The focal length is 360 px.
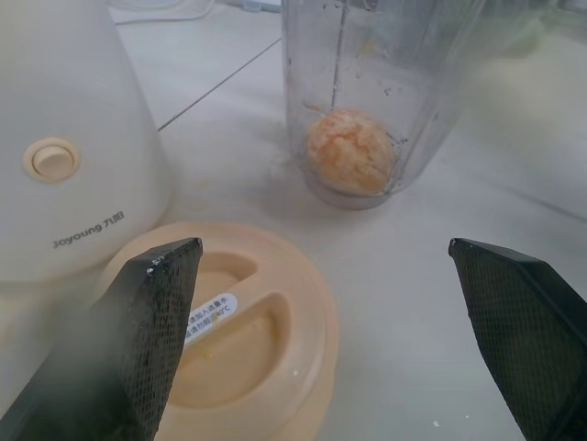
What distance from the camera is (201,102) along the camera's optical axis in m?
0.338

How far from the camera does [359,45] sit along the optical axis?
0.559ft

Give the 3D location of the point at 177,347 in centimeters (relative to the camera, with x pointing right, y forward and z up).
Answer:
(-2.5, 7.9, -2.7)

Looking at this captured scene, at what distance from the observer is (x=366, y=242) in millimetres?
250

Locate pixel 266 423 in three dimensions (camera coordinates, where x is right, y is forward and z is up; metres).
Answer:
(-0.011, 0.152, -0.085)

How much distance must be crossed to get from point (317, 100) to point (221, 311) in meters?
0.130

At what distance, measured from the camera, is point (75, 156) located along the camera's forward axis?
0.173 metres

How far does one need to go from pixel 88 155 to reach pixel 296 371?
145 mm

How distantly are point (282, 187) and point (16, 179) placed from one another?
16.3 centimetres

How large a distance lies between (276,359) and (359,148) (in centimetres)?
13.1

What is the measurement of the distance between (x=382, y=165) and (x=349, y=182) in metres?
0.023

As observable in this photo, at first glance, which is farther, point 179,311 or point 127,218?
point 127,218

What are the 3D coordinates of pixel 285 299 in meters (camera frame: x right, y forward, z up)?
(-0.003, 0.191, -0.040)

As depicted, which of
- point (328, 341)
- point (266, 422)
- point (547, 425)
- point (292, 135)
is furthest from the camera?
point (292, 135)

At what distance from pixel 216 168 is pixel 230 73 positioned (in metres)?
0.148

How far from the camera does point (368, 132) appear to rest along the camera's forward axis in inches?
8.44

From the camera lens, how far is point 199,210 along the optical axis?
0.254 meters

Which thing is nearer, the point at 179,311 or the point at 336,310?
the point at 179,311

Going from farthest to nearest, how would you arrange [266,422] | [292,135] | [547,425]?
[292,135] → [266,422] → [547,425]

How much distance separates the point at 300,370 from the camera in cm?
16.9

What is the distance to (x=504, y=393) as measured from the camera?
0.075 m

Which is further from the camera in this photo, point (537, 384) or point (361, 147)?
point (361, 147)

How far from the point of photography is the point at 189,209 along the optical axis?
254 mm
